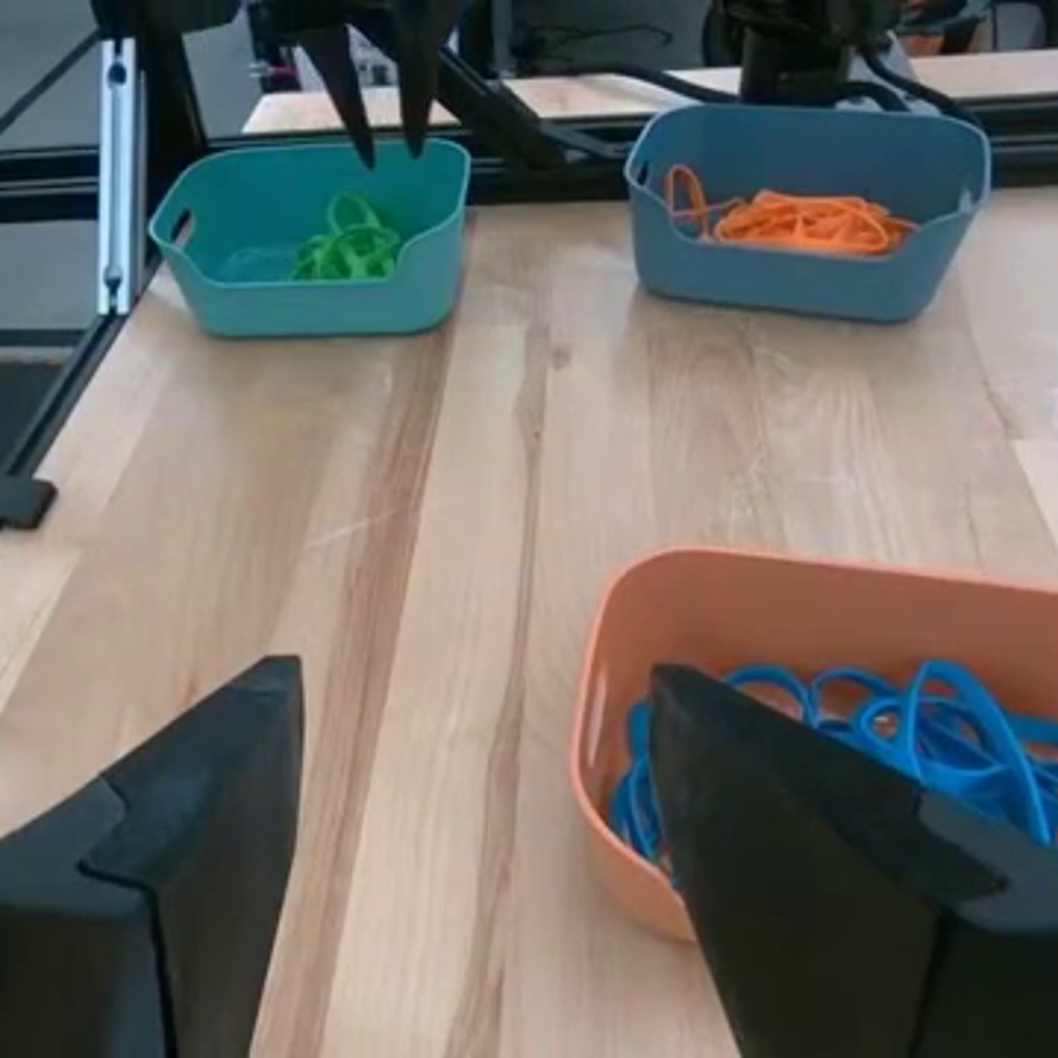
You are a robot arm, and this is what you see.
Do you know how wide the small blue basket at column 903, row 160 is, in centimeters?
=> That'd be about 14.1cm.
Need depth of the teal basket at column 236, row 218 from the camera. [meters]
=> Close to 0.530m.
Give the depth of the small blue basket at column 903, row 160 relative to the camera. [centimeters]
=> Approximately 45.8cm.
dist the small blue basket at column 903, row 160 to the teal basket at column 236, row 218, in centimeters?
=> Around 34.2cm.
